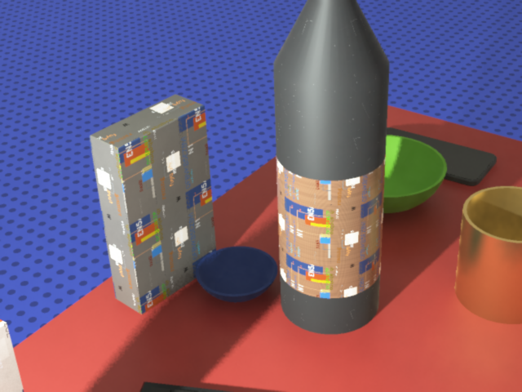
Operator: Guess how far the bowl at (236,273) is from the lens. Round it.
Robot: 82 centimetres.
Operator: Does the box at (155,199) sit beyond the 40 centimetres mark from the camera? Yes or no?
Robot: Yes.
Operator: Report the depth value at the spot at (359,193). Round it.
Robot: 68 centimetres.
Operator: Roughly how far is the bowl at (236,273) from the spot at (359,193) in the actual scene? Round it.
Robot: 19 centimetres.
